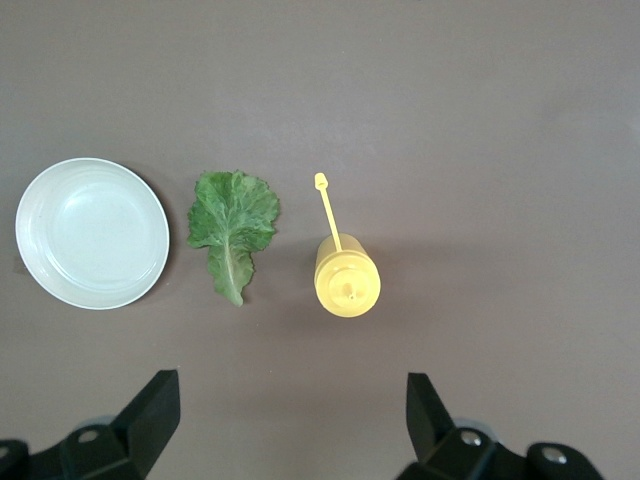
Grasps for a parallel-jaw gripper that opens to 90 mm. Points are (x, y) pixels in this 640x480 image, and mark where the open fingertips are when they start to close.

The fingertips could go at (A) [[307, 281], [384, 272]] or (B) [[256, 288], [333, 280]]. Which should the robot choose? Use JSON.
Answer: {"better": "A", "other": "finger_hits_object"}

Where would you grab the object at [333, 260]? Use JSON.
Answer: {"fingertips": [[309, 264], [382, 260]]}

